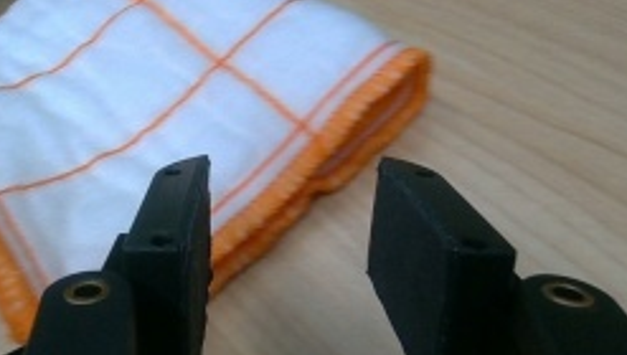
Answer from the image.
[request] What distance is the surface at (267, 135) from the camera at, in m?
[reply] about 0.155m
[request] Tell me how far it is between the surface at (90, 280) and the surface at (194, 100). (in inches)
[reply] about 4.0in
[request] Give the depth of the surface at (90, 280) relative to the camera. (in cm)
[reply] about 6.8cm
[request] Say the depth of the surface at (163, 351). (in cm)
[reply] about 7.3cm
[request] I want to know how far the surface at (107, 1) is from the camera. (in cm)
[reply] about 18.5cm
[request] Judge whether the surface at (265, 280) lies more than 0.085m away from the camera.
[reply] yep
